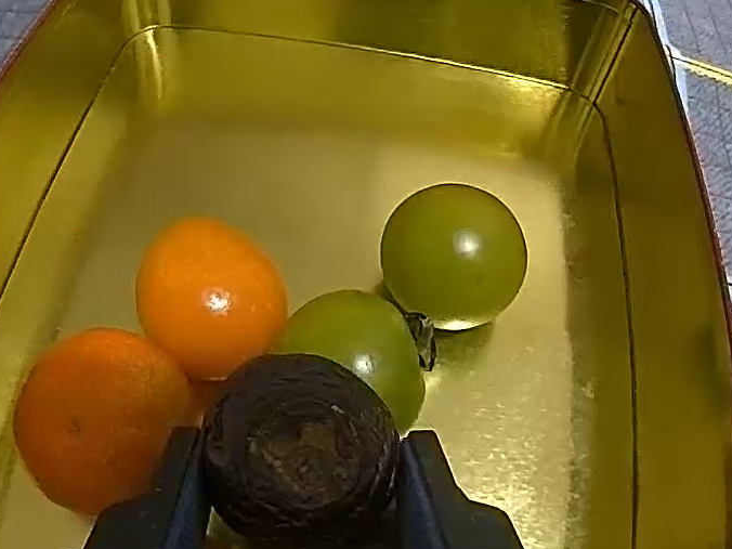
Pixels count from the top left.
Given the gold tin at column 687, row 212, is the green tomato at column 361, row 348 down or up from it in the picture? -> down
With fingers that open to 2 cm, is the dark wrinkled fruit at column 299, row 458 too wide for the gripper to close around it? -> yes
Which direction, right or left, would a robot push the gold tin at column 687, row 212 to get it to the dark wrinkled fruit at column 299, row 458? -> left
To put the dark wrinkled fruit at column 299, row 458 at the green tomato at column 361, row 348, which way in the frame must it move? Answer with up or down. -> up
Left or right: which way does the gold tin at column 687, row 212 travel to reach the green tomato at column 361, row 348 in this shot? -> left
